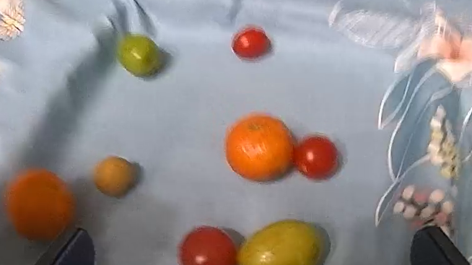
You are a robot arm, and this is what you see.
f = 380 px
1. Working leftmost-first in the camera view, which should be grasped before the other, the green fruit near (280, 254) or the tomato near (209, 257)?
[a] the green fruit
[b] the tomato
[b]
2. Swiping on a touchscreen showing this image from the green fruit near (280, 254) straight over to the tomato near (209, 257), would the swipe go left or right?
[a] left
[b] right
[a]
